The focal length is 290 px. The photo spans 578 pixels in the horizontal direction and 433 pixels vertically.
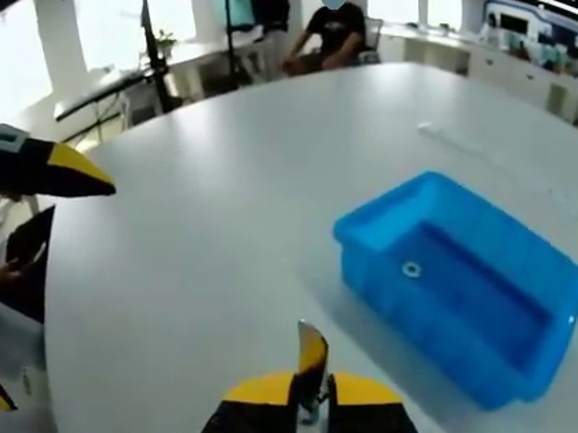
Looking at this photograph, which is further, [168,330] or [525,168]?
[525,168]

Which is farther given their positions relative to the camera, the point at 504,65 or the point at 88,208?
the point at 504,65

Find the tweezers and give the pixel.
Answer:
(311, 353)

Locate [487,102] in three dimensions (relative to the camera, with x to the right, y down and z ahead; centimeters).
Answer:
(50.0, -30.2, 57.8)

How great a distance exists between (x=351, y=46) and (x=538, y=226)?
1.872 m

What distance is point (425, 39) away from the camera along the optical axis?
2187 millimetres

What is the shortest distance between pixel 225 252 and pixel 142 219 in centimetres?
12.9

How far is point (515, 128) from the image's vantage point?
45.4cm

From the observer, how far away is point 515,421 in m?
0.109

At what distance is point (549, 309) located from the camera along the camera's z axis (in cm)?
15.6

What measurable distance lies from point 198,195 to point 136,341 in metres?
0.188

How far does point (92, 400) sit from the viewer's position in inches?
5.87

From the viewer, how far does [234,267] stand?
0.243m

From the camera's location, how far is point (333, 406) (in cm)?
7.4

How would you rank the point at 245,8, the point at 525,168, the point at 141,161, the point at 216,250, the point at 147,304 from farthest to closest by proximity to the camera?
the point at 245,8 > the point at 141,161 > the point at 525,168 > the point at 216,250 > the point at 147,304

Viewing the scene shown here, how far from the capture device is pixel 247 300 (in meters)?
0.216

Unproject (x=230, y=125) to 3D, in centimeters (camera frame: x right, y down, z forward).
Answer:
(-10.6, -16.3, 50.1)

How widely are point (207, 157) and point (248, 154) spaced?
0.207 feet
